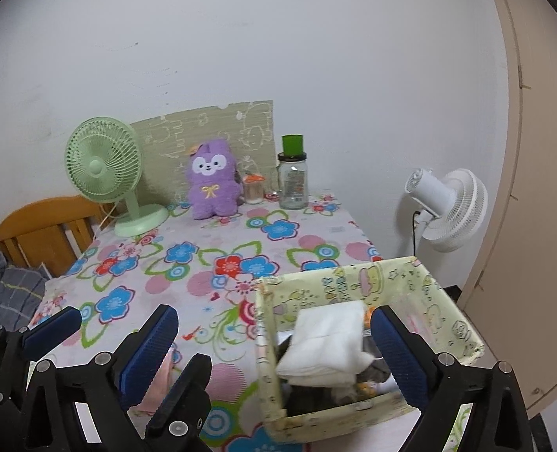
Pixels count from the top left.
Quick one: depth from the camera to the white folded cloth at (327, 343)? around 17.7 cm
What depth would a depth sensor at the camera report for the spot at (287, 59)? around 56.7 cm
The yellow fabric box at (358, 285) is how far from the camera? around 26.1 cm
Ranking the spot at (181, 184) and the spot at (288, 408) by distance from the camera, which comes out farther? the spot at (181, 184)
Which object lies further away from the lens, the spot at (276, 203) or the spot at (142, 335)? the spot at (276, 203)
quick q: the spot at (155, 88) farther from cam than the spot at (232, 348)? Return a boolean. true
